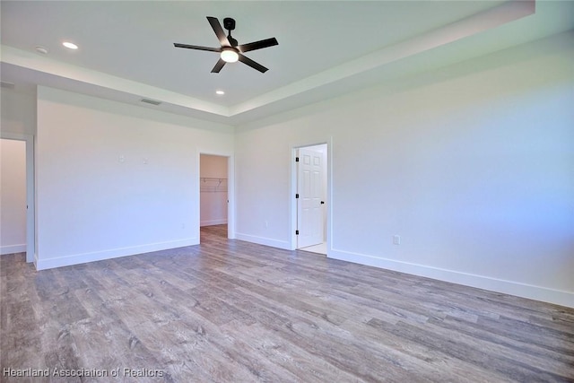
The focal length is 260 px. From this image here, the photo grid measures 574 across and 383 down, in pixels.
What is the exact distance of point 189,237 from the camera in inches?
228

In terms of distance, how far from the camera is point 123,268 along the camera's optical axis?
160 inches

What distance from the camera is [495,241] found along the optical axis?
3105 millimetres

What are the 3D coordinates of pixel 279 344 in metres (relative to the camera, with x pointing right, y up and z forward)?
(-0.06, -1.23, 2.07)

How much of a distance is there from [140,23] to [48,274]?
373cm

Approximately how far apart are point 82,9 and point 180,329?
3318 mm

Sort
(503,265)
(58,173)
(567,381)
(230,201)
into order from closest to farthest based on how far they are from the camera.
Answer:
(567,381)
(503,265)
(58,173)
(230,201)

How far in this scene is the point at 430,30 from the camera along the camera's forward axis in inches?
117

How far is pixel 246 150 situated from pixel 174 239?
2.62 metres

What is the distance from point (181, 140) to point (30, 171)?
256 centimetres

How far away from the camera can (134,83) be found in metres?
4.38

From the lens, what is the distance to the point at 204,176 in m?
8.94

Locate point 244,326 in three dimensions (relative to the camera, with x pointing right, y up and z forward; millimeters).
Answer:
(-388, -1232, 2344)

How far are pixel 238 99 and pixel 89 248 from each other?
3.83 m

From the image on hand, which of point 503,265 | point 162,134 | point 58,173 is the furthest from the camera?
point 162,134

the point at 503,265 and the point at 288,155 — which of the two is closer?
the point at 503,265

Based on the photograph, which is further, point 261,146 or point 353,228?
point 261,146

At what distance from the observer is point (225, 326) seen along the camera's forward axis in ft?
7.74

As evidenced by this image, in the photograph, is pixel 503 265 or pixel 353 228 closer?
pixel 503 265

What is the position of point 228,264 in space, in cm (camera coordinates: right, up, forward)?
(-99, -122, 434)

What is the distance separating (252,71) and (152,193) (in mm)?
3141

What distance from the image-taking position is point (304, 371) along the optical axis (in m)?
1.76

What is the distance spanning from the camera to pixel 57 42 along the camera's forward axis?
321 centimetres
